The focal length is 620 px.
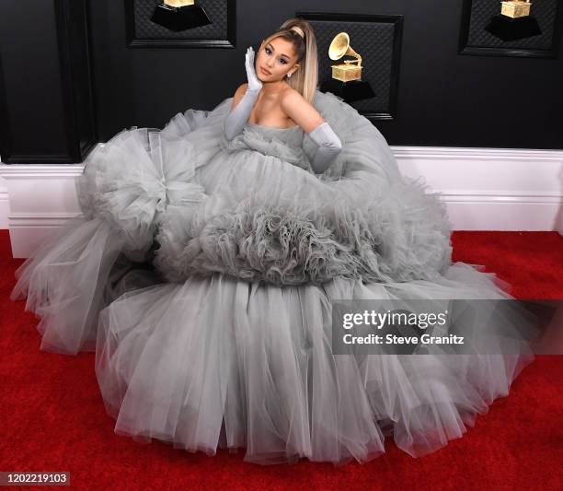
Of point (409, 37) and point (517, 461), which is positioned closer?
point (517, 461)

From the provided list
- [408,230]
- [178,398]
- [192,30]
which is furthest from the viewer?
[192,30]

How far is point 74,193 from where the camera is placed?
2834 mm

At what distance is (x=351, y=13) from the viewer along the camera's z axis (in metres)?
2.92

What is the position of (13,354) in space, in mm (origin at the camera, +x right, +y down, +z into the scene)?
(-939, 380, 2160)

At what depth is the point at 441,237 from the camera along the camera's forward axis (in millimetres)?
2094

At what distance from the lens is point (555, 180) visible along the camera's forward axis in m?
3.27

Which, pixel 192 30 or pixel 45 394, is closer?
pixel 45 394

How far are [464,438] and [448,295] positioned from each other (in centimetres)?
43

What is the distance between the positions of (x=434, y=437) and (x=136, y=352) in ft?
2.92

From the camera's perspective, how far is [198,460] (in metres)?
1.69

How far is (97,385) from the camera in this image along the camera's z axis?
201cm

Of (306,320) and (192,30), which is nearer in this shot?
(306,320)

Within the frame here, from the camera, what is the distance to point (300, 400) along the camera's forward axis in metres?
1.66

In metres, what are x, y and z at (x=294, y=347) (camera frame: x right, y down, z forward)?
(0.04, 0.29, 1.73)

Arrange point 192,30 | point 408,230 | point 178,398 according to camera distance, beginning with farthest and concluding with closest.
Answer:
point 192,30 > point 408,230 > point 178,398

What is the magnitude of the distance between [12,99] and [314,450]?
6.55 feet

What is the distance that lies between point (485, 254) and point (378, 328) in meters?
1.45

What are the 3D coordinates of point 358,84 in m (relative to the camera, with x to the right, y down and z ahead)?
(0.36, -0.76, 2.92)

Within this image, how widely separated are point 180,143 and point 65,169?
782 millimetres

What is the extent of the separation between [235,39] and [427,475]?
2115mm

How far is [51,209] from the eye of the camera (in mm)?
2842

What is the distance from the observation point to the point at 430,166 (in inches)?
126
